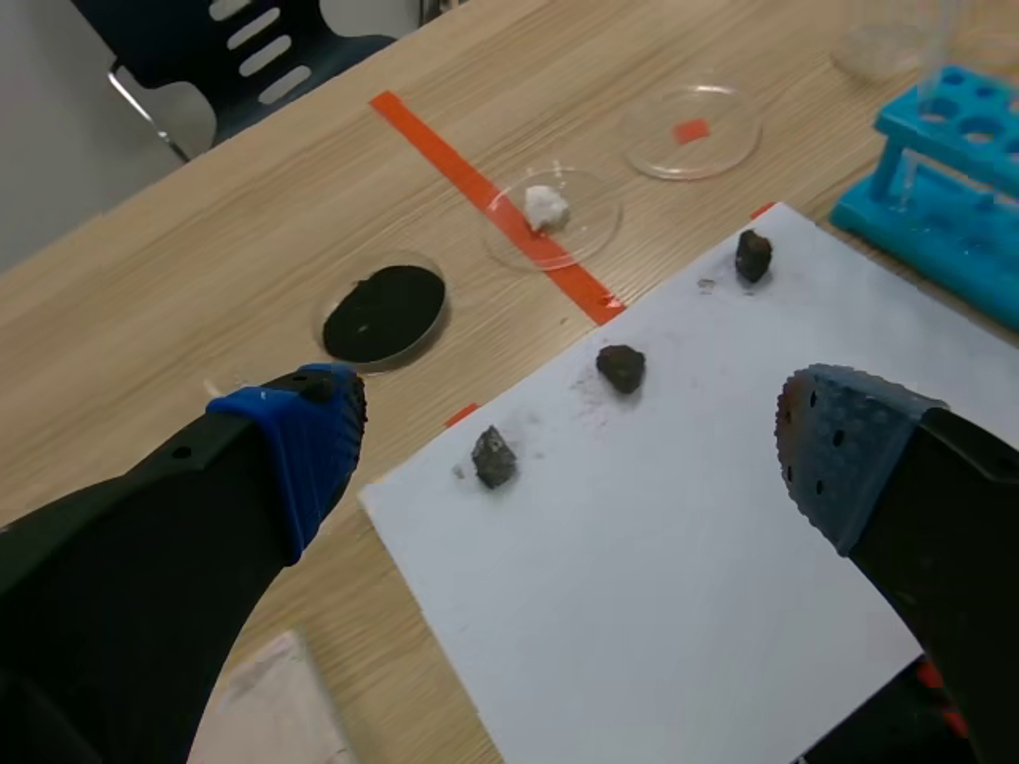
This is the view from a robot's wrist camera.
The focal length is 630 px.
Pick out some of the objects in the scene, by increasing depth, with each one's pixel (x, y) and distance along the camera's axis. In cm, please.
white paper sheet: [612, 556]; 28.6 cm
dark rock: [494, 462]; 30.5 cm
dark rock: [623, 366]; 31.9 cm
blue test tube rack: [941, 196]; 33.2 cm
dark rock: [753, 253]; 33.5 cm
orange tape strip: [583, 288]; 37.2 cm
petri dish: [382, 317]; 39.2 cm
white cotton ball: [546, 209]; 39.6 cm
petri dish: [596, 214]; 40.1 cm
glass beaker: [881, 38]; 41.1 cm
orange tape strip: [696, 129]; 42.3 cm
petri dish: [683, 131]; 42.5 cm
black chair: [201, 43]; 100.3 cm

